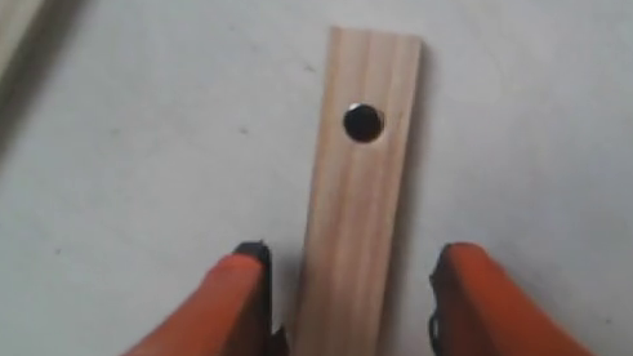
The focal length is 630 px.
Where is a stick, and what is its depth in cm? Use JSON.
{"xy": [373, 66], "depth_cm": 11.5}
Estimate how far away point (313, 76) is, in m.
0.123
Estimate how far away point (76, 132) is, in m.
0.124
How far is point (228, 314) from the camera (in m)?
0.088
